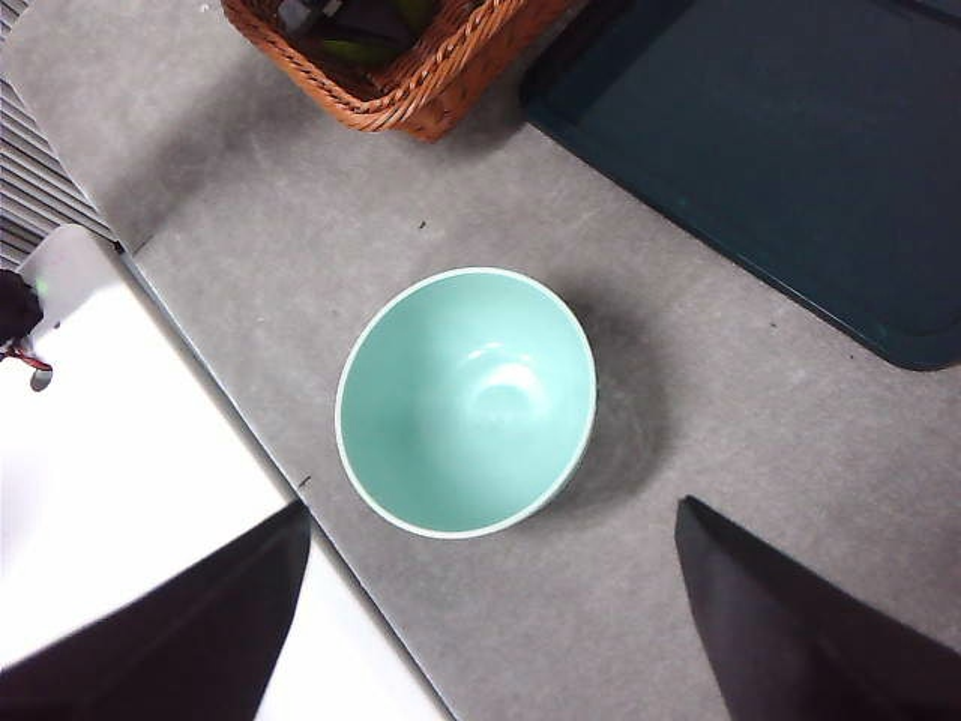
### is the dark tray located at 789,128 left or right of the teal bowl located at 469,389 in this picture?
right

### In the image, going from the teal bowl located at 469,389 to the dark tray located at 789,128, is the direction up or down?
up

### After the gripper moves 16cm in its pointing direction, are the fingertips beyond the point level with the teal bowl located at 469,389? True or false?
False

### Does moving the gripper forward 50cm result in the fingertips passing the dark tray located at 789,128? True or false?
True

